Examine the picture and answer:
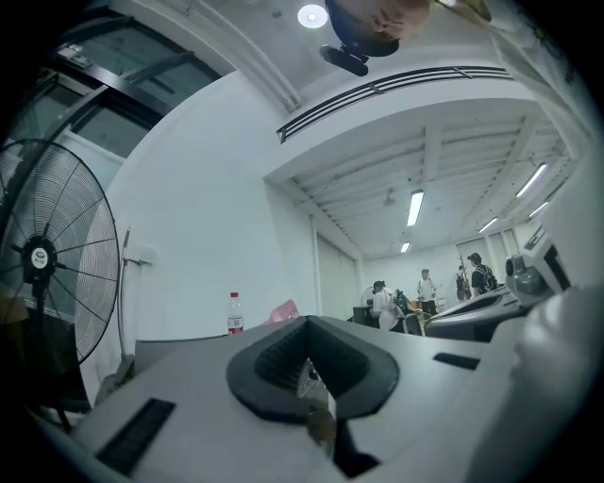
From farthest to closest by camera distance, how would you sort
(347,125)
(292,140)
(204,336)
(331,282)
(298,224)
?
(331,282) → (298,224) → (292,140) → (347,125) → (204,336)

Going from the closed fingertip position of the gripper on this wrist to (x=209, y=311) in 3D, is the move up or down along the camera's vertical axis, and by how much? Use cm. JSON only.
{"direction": "down", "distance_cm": 39.9}

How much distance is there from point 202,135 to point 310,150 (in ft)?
3.445

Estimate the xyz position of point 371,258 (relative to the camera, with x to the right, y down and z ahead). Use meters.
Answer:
(2.680, 0.584, 5.292)

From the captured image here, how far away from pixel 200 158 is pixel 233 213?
1.843ft

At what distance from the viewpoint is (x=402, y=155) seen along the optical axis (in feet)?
4.898

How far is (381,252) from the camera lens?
505.4 cm

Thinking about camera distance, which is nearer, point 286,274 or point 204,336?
point 204,336

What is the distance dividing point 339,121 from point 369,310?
2.869 metres

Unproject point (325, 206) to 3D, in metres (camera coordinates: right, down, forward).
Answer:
(0.412, -0.713, 2.648)

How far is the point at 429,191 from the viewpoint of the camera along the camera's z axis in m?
2.058

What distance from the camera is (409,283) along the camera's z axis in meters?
4.414

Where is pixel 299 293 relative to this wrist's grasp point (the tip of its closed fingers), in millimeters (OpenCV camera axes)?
(-57, 580, 1605)

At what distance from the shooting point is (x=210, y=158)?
1008 millimetres

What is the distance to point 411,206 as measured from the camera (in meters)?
2.011

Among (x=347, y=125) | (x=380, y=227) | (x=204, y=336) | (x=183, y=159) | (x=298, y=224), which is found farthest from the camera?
(x=380, y=227)

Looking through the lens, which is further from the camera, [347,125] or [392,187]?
[392,187]

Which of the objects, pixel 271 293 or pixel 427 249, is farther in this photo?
pixel 427 249

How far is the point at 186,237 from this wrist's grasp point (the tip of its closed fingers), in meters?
1.015

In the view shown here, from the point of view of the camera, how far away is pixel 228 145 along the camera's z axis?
1.198m

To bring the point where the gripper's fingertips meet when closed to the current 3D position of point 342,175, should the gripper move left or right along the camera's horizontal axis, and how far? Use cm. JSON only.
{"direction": "right", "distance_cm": 55.9}

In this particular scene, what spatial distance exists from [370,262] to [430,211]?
301.4 cm

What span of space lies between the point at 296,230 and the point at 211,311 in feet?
4.836

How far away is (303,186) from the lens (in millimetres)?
2144

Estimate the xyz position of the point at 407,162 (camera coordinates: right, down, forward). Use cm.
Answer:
(147.2, -114.9, 159.5)

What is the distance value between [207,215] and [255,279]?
0.657 metres

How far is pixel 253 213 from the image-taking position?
135.4 cm
